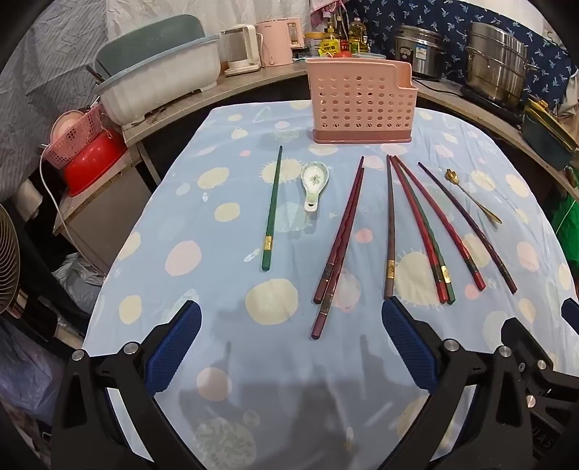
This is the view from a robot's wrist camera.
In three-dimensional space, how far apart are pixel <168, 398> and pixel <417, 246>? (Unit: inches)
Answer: ~11.2 inches
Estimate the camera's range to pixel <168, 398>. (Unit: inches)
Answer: Roughly 5.1 inches.
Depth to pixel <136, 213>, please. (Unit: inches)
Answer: 22.3 inches from the camera.
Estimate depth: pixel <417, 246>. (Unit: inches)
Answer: I'd estimate 8.3 inches.
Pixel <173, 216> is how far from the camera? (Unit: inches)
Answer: I'd say 10.9 inches.
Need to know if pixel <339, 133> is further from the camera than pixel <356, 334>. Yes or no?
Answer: yes
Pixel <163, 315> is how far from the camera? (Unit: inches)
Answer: 7.2 inches or so.
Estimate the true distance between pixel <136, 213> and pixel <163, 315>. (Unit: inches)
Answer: About 21.1 inches.
